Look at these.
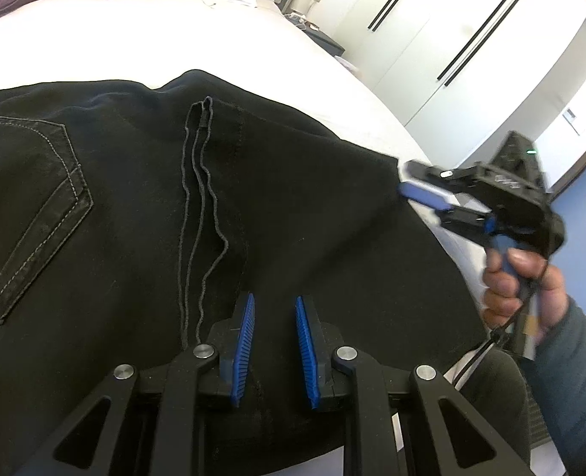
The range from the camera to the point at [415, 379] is 63 mm.
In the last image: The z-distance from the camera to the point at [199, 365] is 67 mm.
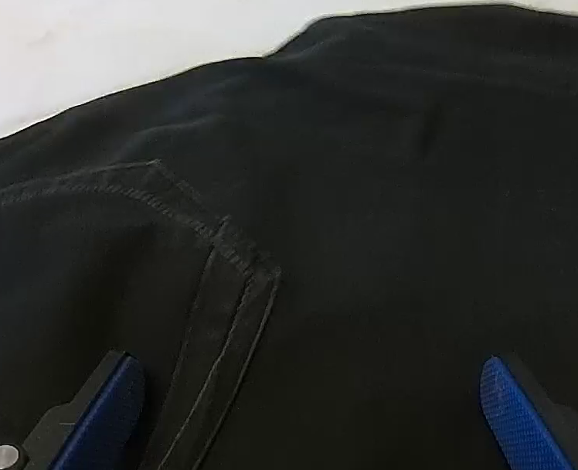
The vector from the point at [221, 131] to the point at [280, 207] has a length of 49 mm.
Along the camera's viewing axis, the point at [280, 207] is 164 mm out.
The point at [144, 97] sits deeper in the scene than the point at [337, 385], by 97 mm.
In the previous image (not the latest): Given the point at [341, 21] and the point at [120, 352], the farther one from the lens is the point at [341, 21].
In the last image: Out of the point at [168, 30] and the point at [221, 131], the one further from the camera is the point at [168, 30].
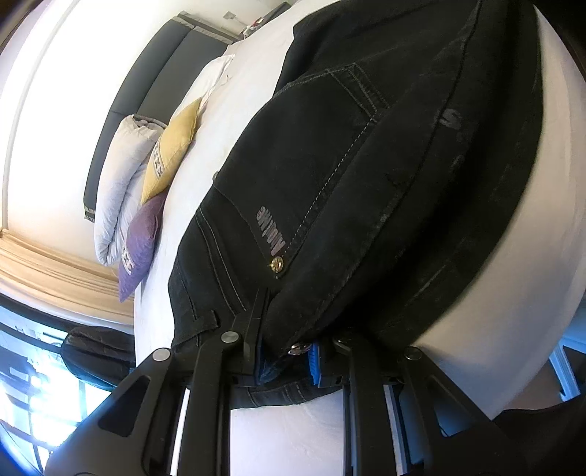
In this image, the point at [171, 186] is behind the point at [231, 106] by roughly 315 mm.
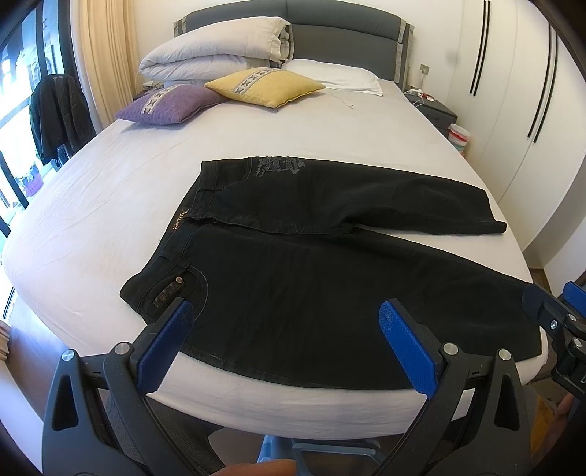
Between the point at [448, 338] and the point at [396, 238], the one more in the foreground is the point at [448, 338].
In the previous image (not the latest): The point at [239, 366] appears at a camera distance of 72 mm.
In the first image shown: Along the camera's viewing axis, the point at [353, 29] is 1418 mm out.
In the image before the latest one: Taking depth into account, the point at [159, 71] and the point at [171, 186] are 1248 mm apart.
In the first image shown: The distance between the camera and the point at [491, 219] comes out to 187 mm.
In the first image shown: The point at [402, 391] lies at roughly 64 mm from the camera.
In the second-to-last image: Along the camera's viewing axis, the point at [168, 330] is 468 mm out.
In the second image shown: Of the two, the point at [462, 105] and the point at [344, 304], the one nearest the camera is the point at [344, 304].
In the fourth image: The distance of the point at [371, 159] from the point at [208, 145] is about 470 mm.
